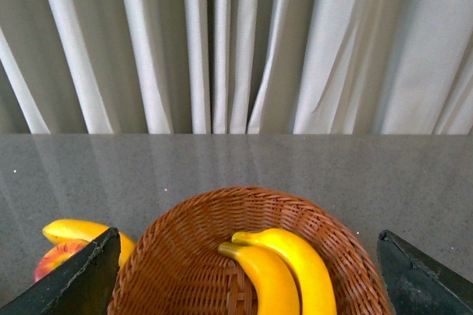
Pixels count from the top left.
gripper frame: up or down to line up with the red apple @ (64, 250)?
Down
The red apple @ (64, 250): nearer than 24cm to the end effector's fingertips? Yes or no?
No
